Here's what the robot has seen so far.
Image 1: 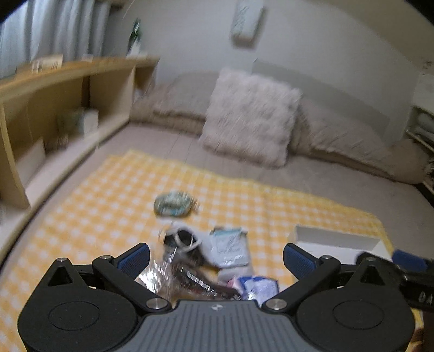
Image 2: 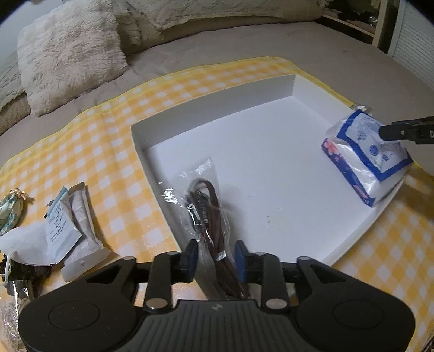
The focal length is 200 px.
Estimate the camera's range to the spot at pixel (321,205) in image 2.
0.222 m
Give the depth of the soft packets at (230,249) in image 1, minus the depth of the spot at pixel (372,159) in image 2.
0.195 m
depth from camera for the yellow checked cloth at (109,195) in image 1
0.453 m
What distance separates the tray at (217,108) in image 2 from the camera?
0.300 m
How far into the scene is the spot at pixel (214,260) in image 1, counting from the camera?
0.375 m
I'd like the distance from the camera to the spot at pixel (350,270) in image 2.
0.180 m
